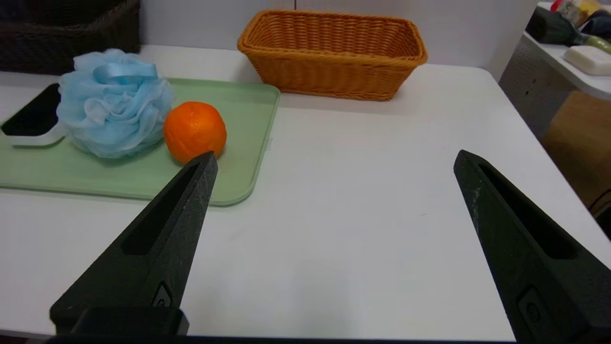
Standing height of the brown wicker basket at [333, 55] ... 8.8 centimetres
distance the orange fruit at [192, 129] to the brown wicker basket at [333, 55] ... 23.3 centimetres
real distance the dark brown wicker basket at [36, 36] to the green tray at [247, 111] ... 34.2 centimetres
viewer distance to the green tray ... 49.2 centimetres
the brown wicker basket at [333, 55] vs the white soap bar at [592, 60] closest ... The brown wicker basket
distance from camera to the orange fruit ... 35.2 centimetres
